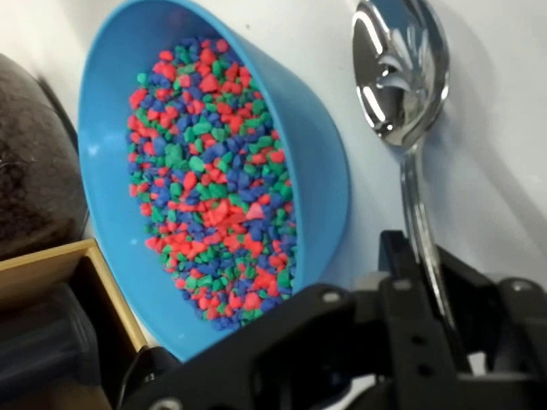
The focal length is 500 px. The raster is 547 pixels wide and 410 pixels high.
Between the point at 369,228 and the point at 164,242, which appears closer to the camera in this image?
the point at 369,228

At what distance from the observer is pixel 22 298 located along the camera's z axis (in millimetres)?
484

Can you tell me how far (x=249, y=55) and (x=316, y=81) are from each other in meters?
0.070

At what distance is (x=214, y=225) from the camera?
0.877 feet

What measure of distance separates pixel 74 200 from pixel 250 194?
10.10 inches

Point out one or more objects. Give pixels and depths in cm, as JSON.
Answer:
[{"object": "blue bowl", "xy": [321, 170], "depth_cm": 20.0}, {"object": "metal spoon", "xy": [402, 61], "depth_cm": 18.6}]

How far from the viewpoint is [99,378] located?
1.499ft

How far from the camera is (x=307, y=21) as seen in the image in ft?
0.793

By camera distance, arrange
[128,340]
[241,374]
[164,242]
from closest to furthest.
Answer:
[241,374] → [164,242] → [128,340]

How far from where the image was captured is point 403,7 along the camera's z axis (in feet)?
0.603

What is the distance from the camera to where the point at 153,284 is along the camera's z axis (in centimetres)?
29.7

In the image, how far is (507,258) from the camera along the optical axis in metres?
0.191

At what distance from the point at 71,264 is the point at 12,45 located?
0.224 m

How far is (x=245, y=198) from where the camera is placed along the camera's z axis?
0.241 metres

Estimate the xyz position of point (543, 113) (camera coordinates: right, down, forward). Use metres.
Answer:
(0.096, -0.033, 0.170)

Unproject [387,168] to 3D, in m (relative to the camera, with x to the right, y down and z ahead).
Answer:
(0.052, -0.016, 0.224)

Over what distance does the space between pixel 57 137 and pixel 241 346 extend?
1.225ft

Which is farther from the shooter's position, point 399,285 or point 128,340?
point 128,340
